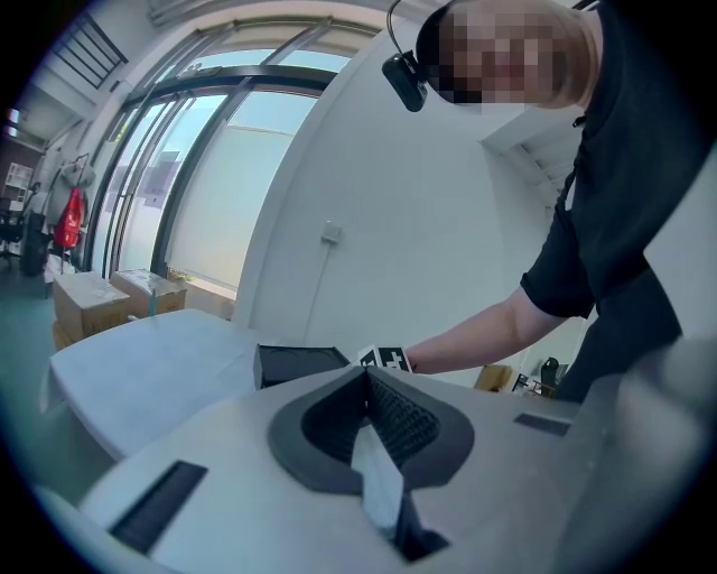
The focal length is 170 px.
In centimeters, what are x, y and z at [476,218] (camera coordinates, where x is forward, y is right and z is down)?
(100.2, 81.1, -47.1)

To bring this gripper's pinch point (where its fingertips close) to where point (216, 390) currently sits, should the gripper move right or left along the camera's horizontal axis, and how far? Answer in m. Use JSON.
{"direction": "left", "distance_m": 0.332}

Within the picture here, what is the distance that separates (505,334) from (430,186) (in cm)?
98.6

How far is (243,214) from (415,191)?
1162 mm

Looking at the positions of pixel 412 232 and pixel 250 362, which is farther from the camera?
pixel 412 232

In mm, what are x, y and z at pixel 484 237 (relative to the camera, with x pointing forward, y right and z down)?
(1031, 887, -346)

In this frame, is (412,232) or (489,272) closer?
(412,232)

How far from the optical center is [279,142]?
1.00m

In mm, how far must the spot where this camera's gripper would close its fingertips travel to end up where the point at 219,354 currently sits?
538

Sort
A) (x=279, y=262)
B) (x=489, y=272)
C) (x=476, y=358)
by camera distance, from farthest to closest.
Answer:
1. (x=489, y=272)
2. (x=279, y=262)
3. (x=476, y=358)

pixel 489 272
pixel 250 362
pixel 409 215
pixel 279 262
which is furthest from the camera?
pixel 489 272

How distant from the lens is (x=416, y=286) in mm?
941

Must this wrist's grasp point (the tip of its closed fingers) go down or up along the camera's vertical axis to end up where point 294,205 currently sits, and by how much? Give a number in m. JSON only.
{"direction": "up", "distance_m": 0.452}

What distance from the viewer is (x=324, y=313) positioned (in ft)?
2.78

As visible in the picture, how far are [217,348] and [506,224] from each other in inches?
74.86

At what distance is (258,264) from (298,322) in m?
0.35

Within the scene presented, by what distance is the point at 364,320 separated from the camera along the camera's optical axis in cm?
89.4

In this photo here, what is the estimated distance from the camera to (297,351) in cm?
46.6

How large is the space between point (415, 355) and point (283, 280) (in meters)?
0.71

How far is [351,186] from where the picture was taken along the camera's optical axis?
2.676 ft

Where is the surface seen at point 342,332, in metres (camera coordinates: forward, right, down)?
(0.874, -0.098, 0.250)

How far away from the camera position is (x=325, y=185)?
0.79m

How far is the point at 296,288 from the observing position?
808 mm

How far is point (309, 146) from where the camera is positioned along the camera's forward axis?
0.75 m

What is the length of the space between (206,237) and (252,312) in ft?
2.64

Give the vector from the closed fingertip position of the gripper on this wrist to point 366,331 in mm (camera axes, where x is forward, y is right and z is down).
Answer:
(792, 26, 198)

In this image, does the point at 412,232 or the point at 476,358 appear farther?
the point at 412,232
